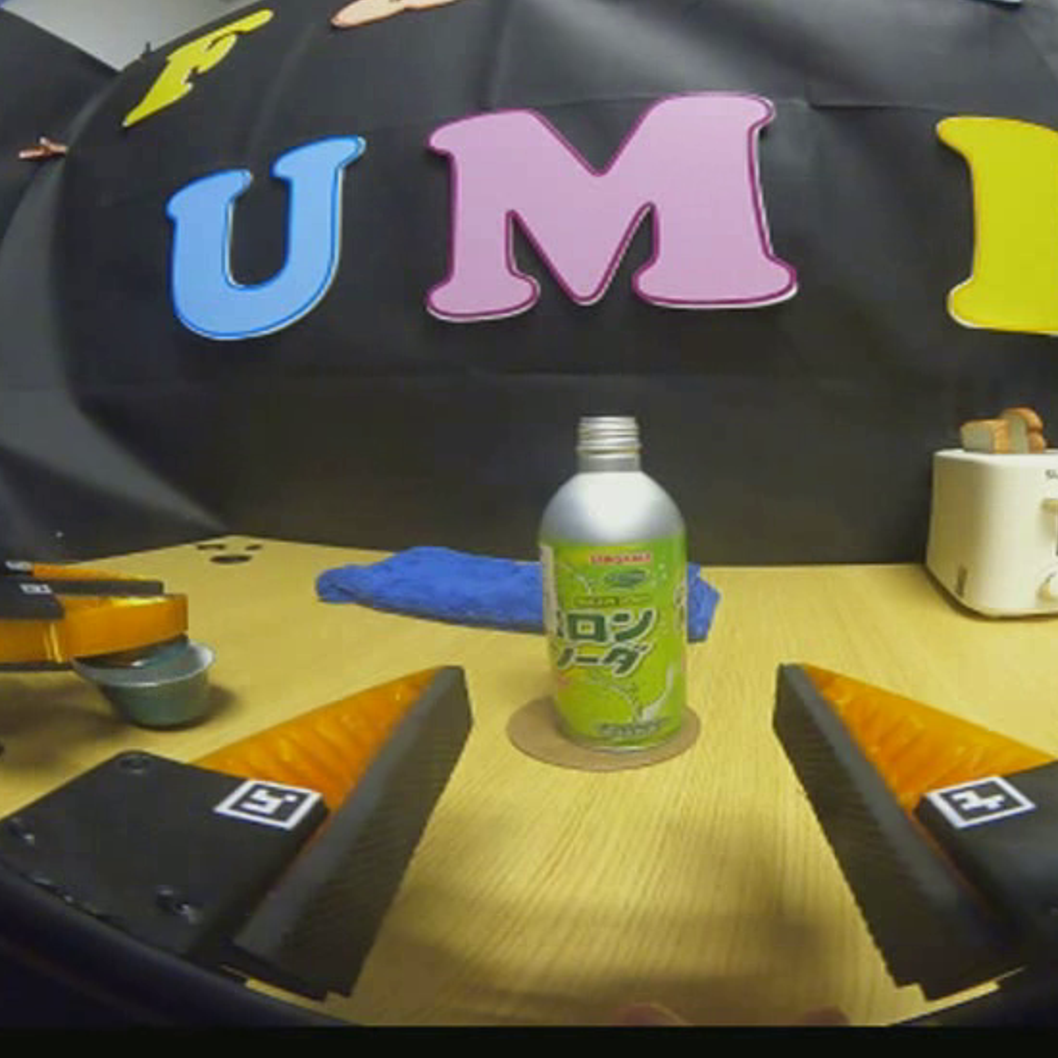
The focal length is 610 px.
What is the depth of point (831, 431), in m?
0.598
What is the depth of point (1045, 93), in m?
0.465
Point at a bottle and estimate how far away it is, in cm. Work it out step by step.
Pixel: (616, 603)
Edge pixels: (542, 590), (690, 578)
Apparent size = √((690 − 542)² + (590 − 578)²) = 148 px
Actual size ≈ 6.6 cm
Depth = focal length × actual size ÷ apparent size = 610 × 6.6 ÷ 148 = 27.2 cm
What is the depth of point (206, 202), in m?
0.601
